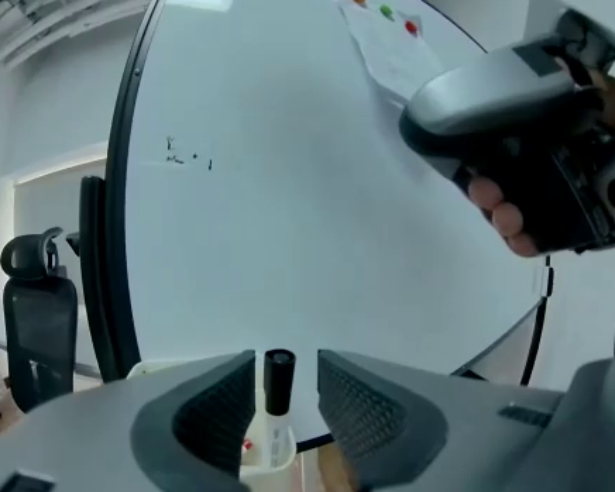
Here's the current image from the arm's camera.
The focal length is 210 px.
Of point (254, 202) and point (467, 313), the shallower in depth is point (254, 202).
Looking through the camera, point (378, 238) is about 23.9 cm away.
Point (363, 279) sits 23.1 cm from the camera.
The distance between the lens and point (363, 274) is 23.1 cm.
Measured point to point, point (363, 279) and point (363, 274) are 0.6 cm apart.
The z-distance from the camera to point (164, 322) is 15.7 cm.
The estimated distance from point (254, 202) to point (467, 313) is 39.1 cm.
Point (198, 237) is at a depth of 16.8 cm.
